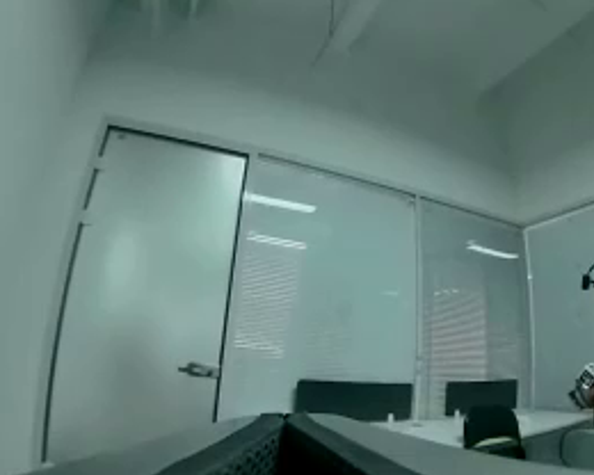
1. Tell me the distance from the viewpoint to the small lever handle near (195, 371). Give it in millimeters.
1758 millimeters
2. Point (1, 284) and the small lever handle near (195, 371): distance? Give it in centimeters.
109.2 centimeters
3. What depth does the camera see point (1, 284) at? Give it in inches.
52.1 inches
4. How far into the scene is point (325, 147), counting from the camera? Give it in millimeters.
2408 millimeters
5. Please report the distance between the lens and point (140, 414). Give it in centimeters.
160.5 centimeters
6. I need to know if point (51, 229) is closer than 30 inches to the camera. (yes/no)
No
